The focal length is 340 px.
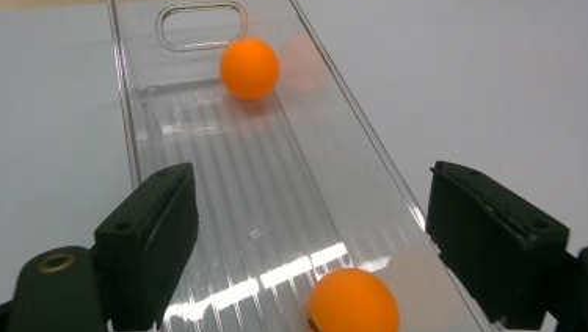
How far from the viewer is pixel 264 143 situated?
226mm

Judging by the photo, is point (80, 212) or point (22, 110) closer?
point (80, 212)

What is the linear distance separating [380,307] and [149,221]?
11.0 centimetres

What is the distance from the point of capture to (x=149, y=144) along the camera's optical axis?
210mm

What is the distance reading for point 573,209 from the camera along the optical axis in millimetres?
242

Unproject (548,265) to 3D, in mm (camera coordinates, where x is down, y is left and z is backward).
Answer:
(19, -48, -66)

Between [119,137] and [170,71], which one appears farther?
[170,71]

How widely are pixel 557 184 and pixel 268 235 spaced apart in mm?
214

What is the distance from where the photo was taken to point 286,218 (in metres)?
0.200

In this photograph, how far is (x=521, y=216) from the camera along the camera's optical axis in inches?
2.73

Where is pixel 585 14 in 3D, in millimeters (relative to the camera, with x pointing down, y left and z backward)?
(-172, -330, -397)

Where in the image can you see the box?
[130,124]

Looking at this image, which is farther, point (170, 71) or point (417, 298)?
point (170, 71)

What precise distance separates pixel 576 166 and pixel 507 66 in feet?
0.358

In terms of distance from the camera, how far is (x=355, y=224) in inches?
8.11

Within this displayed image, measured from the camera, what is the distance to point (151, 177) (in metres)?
0.087

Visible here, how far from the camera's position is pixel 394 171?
233 mm

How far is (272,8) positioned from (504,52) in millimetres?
225
